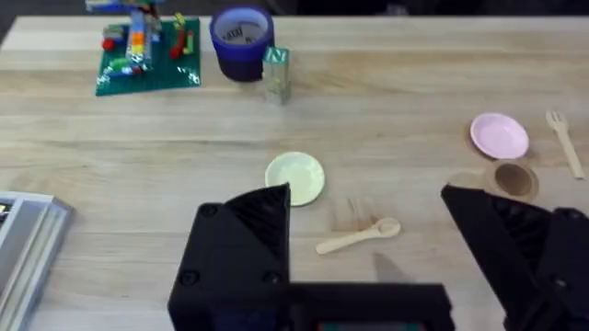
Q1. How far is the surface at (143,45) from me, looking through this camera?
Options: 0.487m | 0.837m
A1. 0.487m

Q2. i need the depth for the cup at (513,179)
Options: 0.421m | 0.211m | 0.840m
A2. 0.421m

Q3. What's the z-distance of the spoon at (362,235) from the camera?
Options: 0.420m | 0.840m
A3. 0.420m

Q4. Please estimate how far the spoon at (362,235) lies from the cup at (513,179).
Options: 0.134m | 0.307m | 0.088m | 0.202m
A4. 0.202m

